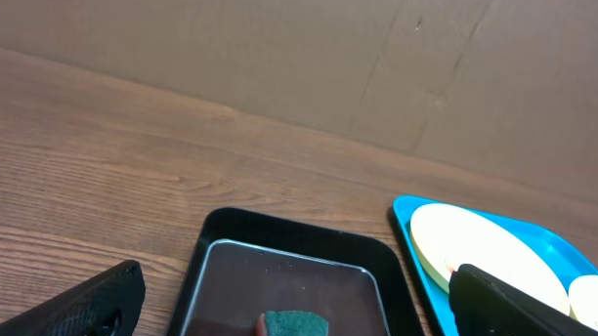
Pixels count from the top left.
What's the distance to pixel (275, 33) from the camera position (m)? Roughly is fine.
0.54 m.
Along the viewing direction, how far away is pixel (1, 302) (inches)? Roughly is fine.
9 in.
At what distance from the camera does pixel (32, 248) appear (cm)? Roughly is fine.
25 cm.
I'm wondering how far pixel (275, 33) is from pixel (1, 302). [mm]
488 mm.
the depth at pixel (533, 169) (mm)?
686 mm.
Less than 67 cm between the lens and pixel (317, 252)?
Yes.
